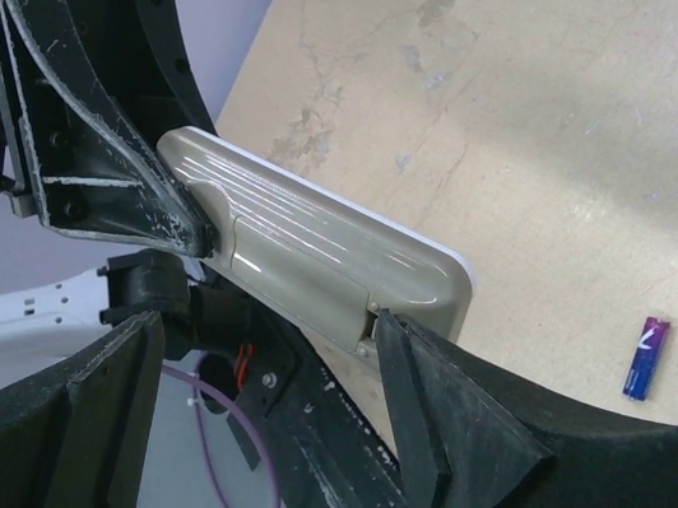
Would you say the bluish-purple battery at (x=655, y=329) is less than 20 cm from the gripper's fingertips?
Nope
